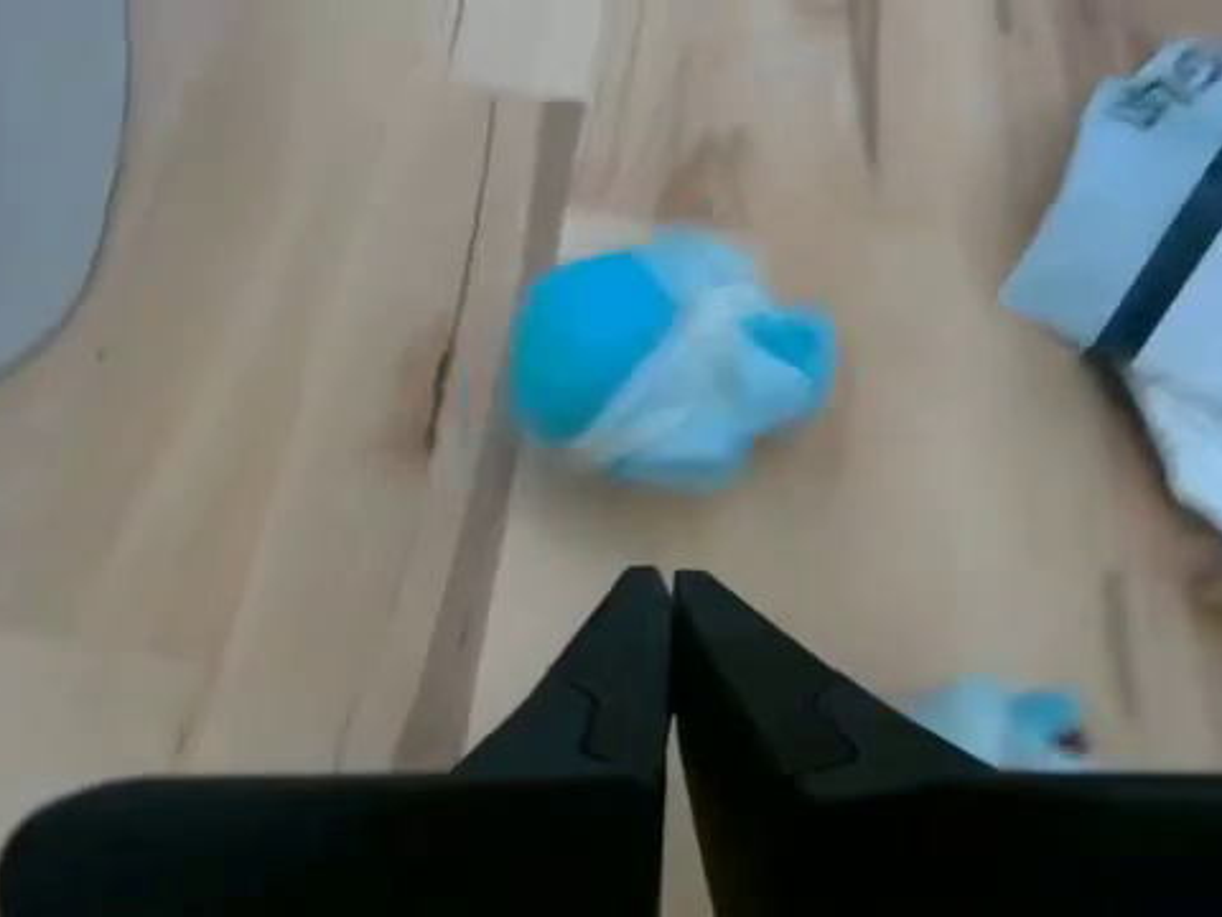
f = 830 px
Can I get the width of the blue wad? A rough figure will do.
Approximately 5 centimeters.
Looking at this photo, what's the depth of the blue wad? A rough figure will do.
Approximately 14 centimeters.
